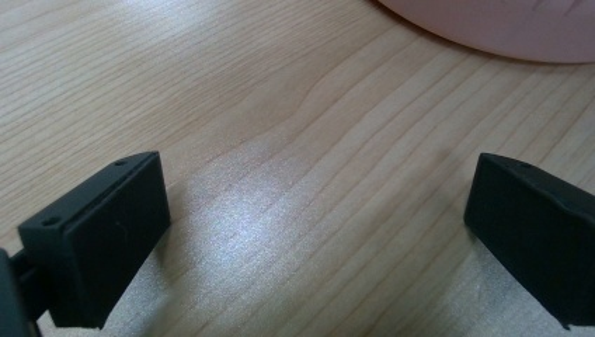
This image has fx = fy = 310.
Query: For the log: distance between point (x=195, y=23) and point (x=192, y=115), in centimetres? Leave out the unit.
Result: 4.7
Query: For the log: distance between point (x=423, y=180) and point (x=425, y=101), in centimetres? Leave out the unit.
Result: 3.3
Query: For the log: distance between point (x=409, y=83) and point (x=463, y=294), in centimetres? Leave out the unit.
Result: 7.8
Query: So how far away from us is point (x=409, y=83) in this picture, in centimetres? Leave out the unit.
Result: 12.1
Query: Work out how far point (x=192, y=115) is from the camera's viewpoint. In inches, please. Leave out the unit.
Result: 4.5
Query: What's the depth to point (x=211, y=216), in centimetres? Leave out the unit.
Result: 10.0
